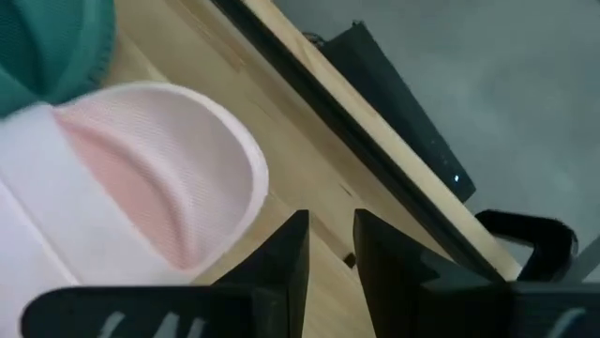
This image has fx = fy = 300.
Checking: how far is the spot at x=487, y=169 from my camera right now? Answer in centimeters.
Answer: 118.5 cm, roughly.
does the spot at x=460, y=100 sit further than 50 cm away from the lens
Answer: Yes.
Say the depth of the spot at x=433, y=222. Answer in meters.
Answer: I'd estimate 0.304 m.
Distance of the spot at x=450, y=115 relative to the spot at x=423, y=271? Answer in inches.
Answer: It comes to 50.6 in.
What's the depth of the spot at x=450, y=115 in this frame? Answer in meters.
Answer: Roughly 1.197 m.
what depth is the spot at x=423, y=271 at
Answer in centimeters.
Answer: I'd say 6.4 cm.
